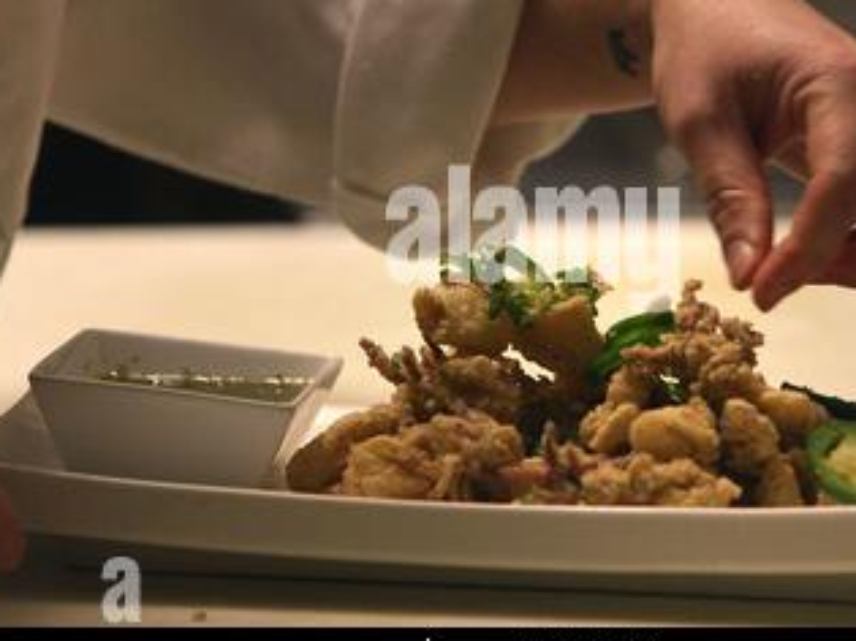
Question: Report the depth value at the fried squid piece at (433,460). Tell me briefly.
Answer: It's about 104.6 centimetres away.

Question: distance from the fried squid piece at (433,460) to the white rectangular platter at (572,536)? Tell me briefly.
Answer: About 5.6 centimetres apart.

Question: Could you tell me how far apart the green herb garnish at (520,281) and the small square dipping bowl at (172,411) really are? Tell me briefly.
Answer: Roughly 11.6 centimetres.

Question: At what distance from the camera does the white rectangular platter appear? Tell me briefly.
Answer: Roughly 101.4 centimetres.

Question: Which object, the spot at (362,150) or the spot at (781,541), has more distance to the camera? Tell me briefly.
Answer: I think the spot at (362,150).

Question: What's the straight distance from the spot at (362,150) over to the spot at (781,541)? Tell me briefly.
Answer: That's roughly 32.4 centimetres.

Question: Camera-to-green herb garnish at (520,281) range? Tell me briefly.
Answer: About 109.1 centimetres from the camera.

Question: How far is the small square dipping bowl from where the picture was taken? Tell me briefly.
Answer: Somewhere near 108.6 centimetres.

